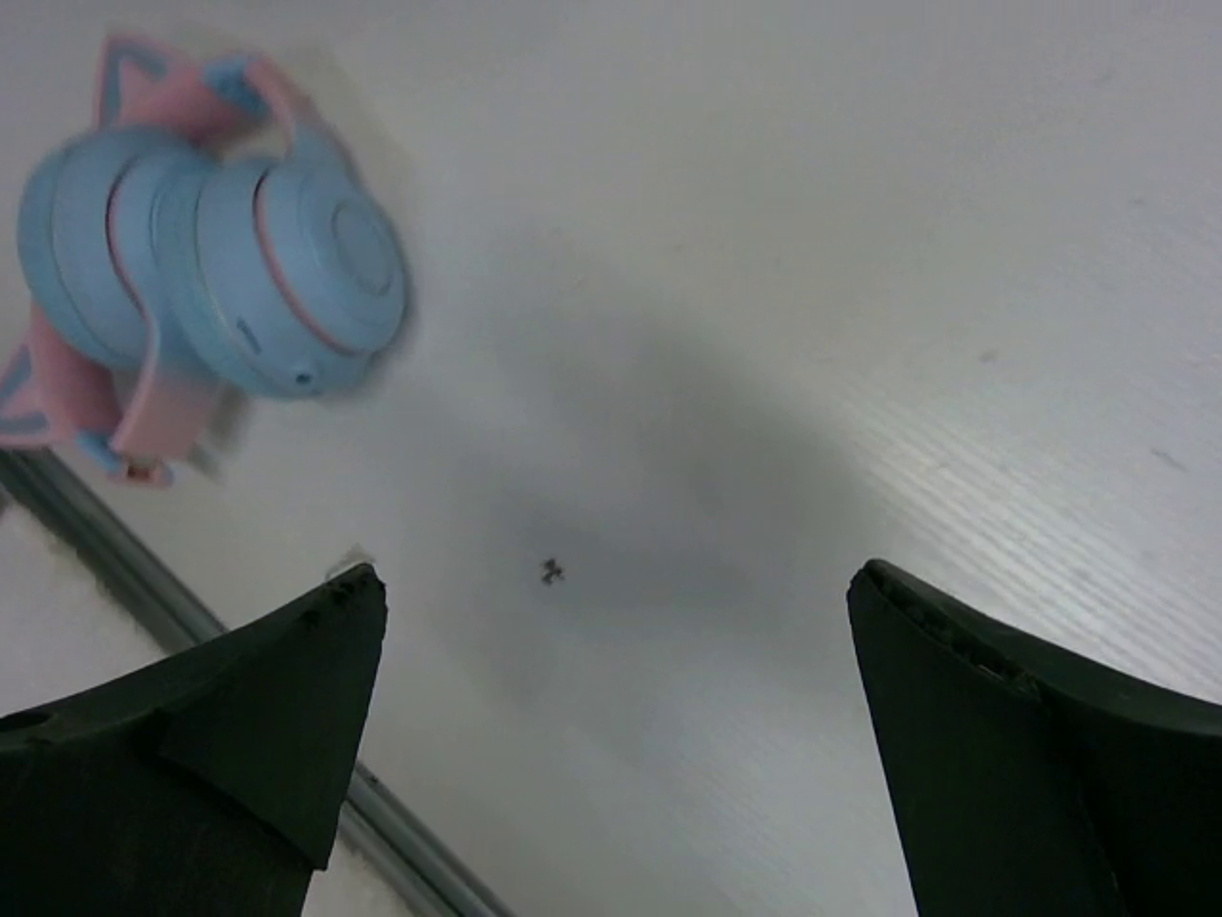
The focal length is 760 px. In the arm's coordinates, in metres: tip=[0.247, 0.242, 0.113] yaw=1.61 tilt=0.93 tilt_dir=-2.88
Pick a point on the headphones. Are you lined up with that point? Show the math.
Headphones: pixel (210, 279)
Spot straight below the gripper: (700, 544)
Gap right in the picture ~ -0.138 m
Gap up in the picture ~ 0.085 m
Picture right, in the arm's axes = (cos(yaw), sin(yaw)) = (cos(1.61), sin(1.61)) = (-0.039, 0.999)
Picture up, in the arm's axes = (-sin(yaw), cos(yaw)) = (-0.999, -0.039)
Move = gap right * picture right + gap up * picture up = -0.138 * (-0.039, 0.999) + 0.085 * (-0.999, -0.039) = (-0.080, -0.141) m
Target = tip + move = (0.247, 0.242) + (-0.080, -0.141) = (0.167, 0.101) m
Length of the move = sqrt((-0.080)**2 + (-0.141)**2) = 0.162 m
Lined up (within 0.02 m)? 0.162 >= 0.02, so no
